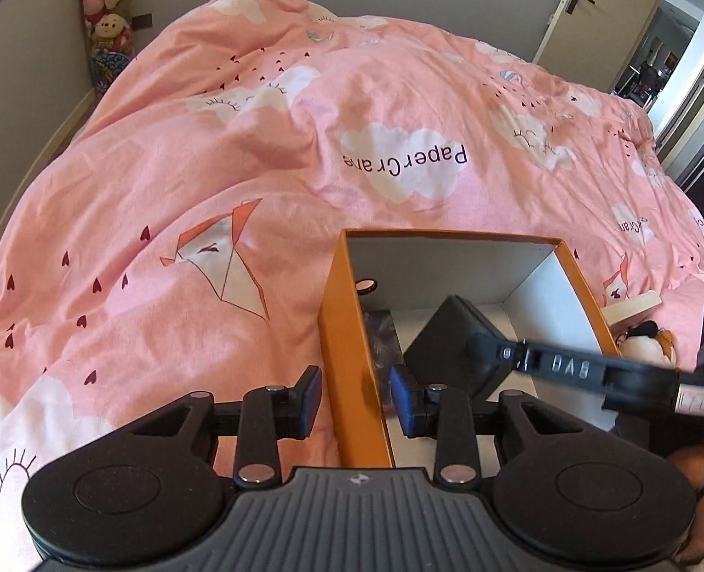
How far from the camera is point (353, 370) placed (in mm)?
196

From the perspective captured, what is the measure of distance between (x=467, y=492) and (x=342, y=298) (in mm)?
170

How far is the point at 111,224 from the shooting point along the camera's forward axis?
0.273 m

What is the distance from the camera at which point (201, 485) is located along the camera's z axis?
2.09 inches

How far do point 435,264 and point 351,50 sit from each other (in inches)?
16.60

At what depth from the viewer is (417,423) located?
0.099 metres

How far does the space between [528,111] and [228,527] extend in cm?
75.8

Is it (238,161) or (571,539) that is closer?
(571,539)

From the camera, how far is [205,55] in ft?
1.524

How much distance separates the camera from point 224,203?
29.6 cm

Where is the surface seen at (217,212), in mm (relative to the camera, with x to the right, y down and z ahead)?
(-121, -66, 287)

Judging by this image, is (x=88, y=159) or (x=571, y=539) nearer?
(x=571, y=539)

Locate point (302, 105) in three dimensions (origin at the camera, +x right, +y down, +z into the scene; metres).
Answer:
(-0.066, -0.239, 0.408)

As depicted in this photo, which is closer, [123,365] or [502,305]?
[123,365]

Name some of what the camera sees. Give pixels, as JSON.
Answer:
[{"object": "small plush toy", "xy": [651, 338]}]

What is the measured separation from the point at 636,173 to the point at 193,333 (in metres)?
1.005

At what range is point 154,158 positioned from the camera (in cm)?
30.0

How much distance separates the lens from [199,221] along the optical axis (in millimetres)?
278
